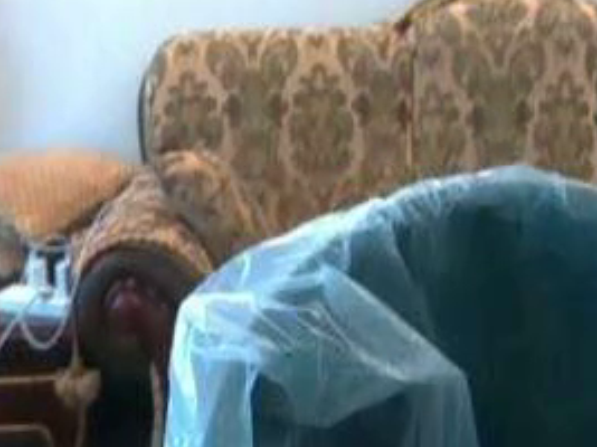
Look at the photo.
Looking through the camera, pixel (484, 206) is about 0.25 m away.
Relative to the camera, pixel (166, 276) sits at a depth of 1.46 m.
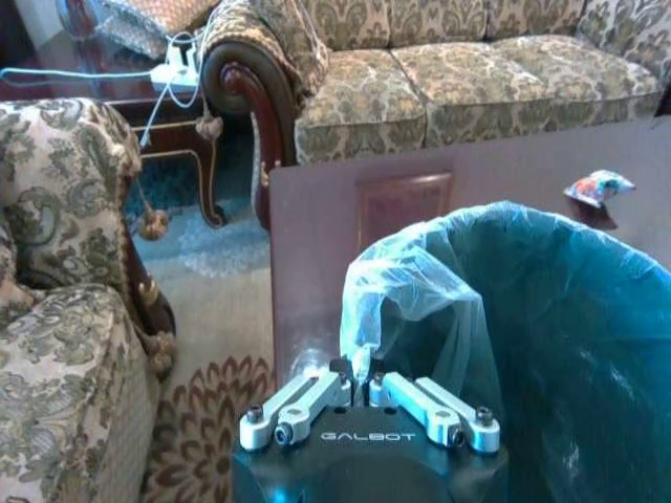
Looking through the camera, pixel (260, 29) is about 1.23 m away.
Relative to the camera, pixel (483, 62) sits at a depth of 1.52 m.
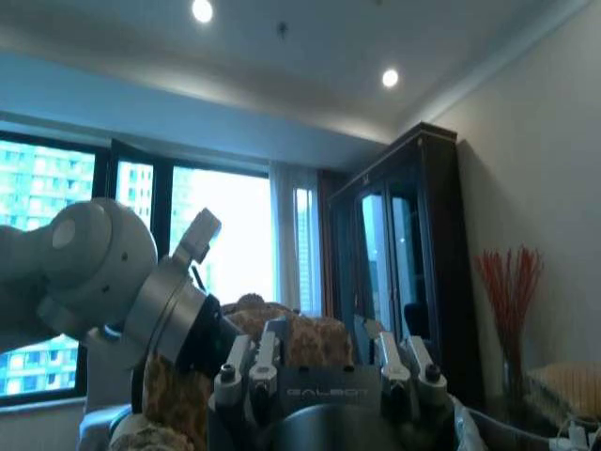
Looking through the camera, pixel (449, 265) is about 2.31 m away.
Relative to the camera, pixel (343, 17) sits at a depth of 2.17 m.
